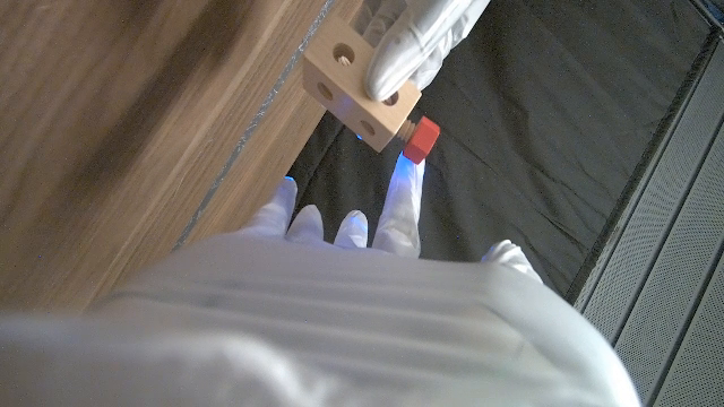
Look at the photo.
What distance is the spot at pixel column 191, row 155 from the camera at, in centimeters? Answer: 27.4cm.
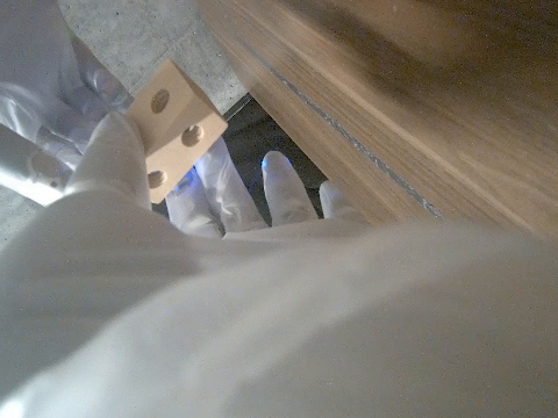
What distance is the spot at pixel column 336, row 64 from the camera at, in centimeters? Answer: 24.8cm.
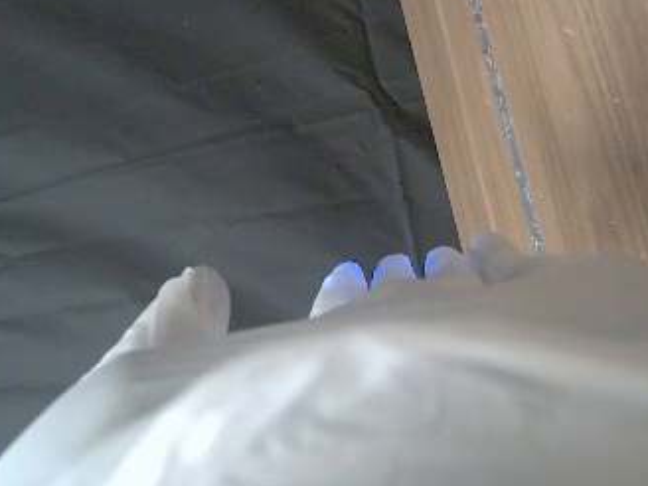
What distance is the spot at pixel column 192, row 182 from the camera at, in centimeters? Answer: 61.2cm.
